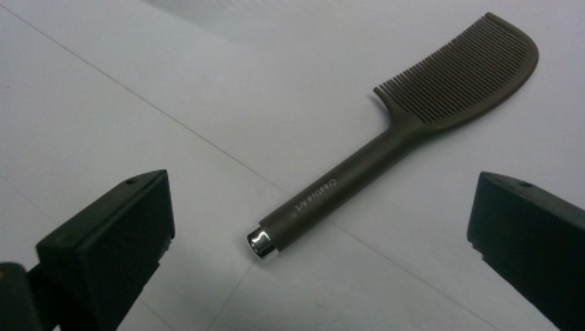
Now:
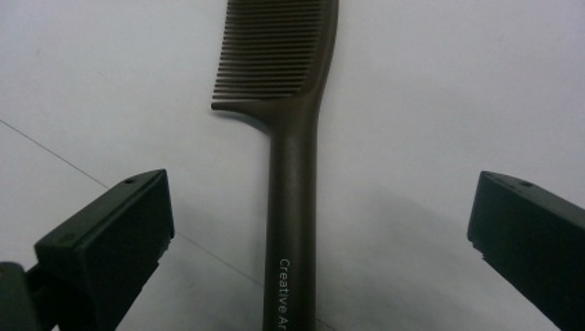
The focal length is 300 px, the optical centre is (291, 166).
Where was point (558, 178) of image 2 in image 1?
out of view
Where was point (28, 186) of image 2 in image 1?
[193, 165]
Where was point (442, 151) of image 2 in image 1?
[499, 154]
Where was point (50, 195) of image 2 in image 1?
[208, 172]
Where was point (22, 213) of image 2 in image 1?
[188, 183]
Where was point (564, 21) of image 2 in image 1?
out of view
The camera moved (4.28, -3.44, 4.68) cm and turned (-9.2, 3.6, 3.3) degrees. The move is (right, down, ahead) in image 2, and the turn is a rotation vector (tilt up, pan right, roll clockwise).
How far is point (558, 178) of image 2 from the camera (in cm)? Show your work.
Match in image 1: out of view, so can't triangulate
Depth by eye: about 12.3 cm
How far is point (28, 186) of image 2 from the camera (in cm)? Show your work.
Match in image 1: (193, 165)
Lens distortion: small
Corrected for the turn = (193, 165) rotated by (9.2, -3.6, -3.3) degrees = (169, 122)
Disparity in x = 169 - 28 = 141 px
Pixels from centre = 169 - 291 = -122 px
Depth = (focal length * move right - pixels from centre * move ahead) / disparity = (300 * 4.28 - (-122) * 4.68) / 141 = (1284 - (-570.96)) / 141 = 1854.96 / 141 = 13.2 cm
